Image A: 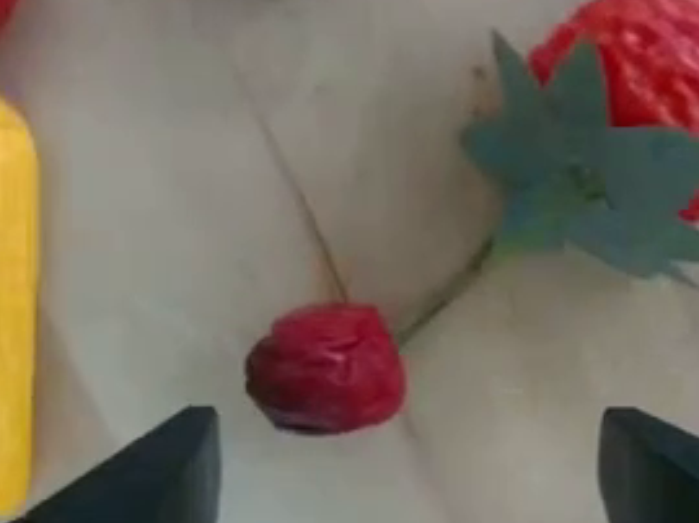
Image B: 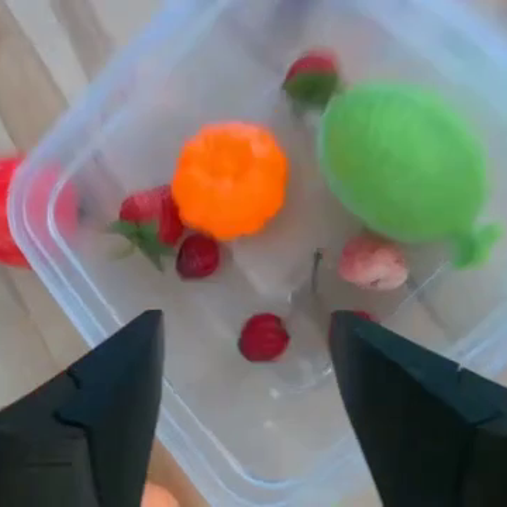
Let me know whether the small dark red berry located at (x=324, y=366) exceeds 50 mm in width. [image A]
no

